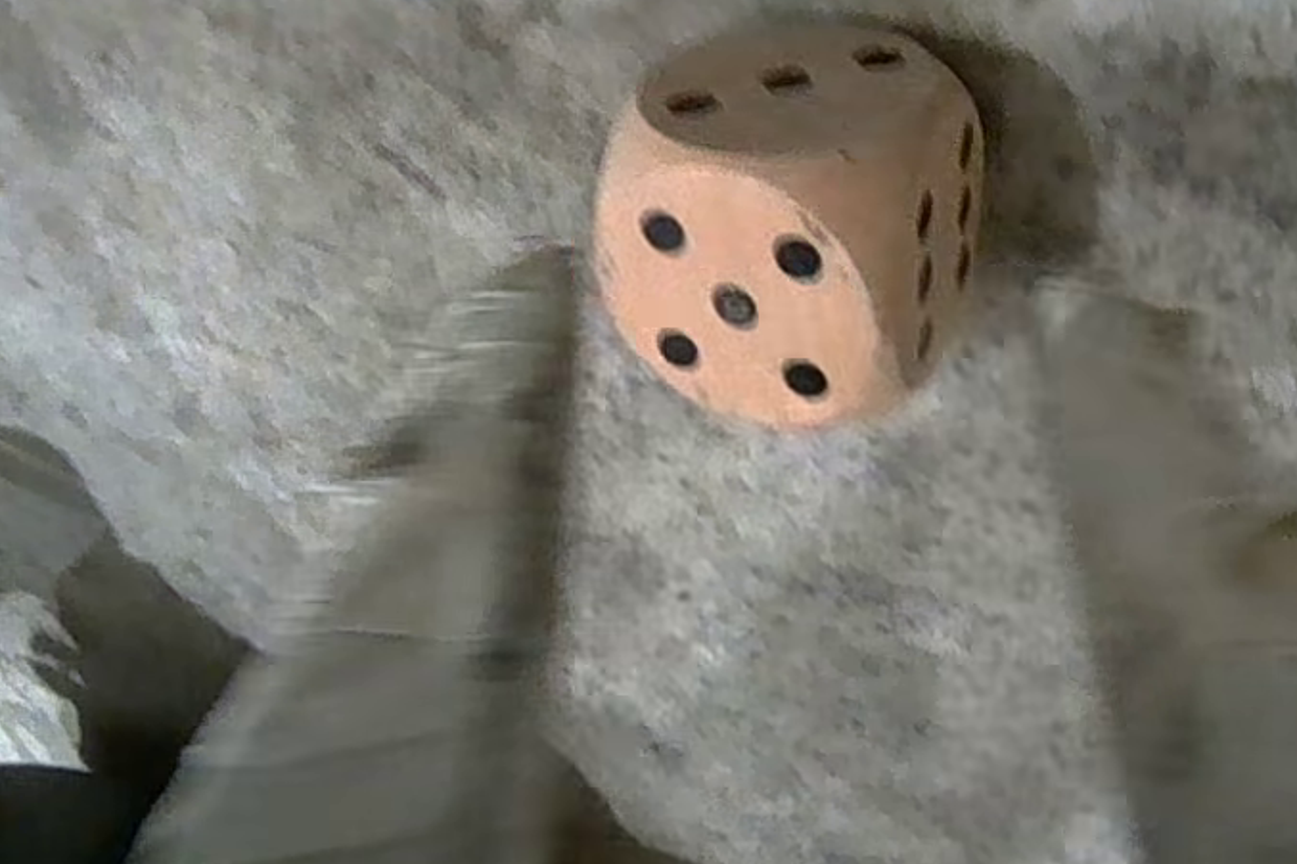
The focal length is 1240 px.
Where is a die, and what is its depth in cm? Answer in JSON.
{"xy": [782, 221], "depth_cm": 17.1}
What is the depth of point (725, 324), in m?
0.188
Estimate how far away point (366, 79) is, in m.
0.257
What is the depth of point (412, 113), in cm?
25.8
